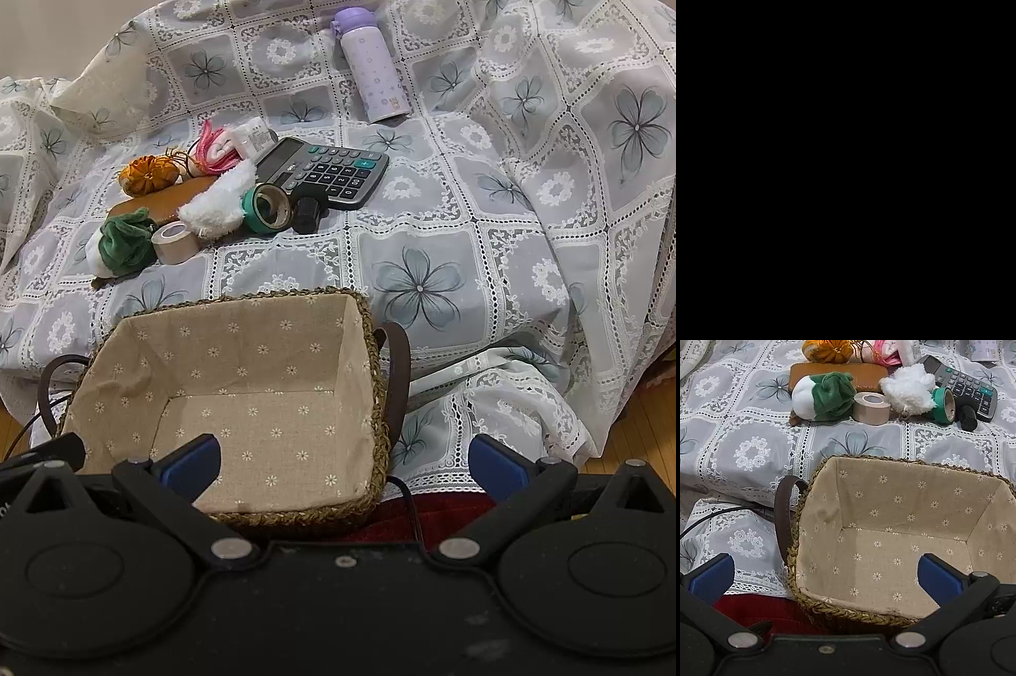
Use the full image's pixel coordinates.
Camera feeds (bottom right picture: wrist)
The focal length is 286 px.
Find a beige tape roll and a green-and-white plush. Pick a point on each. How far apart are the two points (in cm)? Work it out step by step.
Beige tape roll: at (871, 407), depth ≈ 33.1 cm
Green-and-white plush: at (823, 395), depth ≈ 31.9 cm
Offset in the image plane ≈ 5.8 cm
Depth offset = 33.1 - 31.9 = 1.2 cm
Distance = sqrt(offset in the image plane^2 + depth offset^2) = sqrt(5.8^2 + 1.2^2) = 5.9 cm
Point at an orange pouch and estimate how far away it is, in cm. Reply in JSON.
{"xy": [827, 348], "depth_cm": 39.7}
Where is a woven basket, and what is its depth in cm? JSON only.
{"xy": [1008, 491], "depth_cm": 28.8}
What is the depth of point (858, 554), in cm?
32.6
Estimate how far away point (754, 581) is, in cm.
28.4
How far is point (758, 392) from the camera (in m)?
0.393
